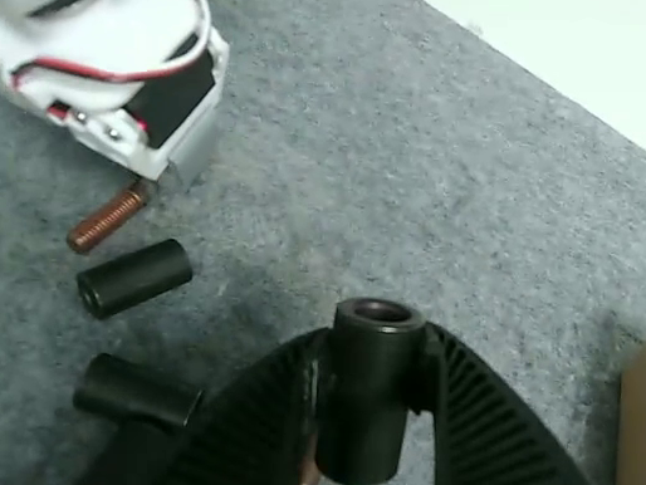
will need to grip the dark cylindrical metal sleeve at pixel (127,282), how wide is it
[inches] Number only. 0.7
Tell me the distance between the camera and the dark cylindrical metal sleeve at pixel (127,282). [inches] Number only. 7.4
How far is the copper bolt at pixel (99,225) from me, looking through this camera (inches)? Number only. 7.9
